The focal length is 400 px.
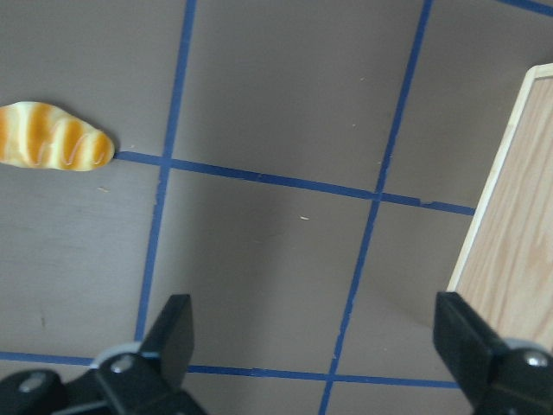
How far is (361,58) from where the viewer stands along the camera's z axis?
0.43 m

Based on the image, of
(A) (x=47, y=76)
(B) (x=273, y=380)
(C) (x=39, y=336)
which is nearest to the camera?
(A) (x=47, y=76)

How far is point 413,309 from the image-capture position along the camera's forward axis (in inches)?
20.12

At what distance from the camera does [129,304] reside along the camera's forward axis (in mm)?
451

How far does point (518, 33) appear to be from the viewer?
17.76 inches

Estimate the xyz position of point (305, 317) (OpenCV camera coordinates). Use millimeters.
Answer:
(26, 135, 490)

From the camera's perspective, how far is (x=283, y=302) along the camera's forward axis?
0.48 metres

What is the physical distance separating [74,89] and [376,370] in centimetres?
47.8

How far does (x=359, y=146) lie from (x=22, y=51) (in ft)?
1.14

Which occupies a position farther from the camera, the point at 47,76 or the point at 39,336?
the point at 39,336

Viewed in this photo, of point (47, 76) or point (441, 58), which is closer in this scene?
point (47, 76)

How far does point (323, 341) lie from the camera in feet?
1.64

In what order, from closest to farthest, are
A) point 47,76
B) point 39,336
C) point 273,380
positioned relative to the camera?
1. point 47,76
2. point 39,336
3. point 273,380

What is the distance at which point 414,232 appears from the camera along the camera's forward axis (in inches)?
19.17

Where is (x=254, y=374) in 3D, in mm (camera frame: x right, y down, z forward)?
(-36, 207, 496)

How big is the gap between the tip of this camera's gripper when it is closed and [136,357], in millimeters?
74

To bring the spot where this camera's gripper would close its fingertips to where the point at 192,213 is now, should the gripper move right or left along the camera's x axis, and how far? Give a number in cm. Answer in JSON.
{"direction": "left", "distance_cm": 11.1}

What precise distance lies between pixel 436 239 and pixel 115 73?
403 mm

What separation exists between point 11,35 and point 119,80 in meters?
0.10

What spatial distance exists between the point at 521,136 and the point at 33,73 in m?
0.51

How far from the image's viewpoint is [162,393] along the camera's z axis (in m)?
0.08

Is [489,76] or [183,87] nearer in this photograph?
[183,87]

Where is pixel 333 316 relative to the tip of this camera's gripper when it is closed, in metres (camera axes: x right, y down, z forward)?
(0.049, 0.096, 0.336)

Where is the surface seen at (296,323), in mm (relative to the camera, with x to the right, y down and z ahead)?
(16, 142, 490)

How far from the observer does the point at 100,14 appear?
1.260ft

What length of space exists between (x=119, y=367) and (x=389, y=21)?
0.43 meters

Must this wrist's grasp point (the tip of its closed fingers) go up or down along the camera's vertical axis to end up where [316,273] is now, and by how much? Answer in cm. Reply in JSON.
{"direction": "down", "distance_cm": 4.1}
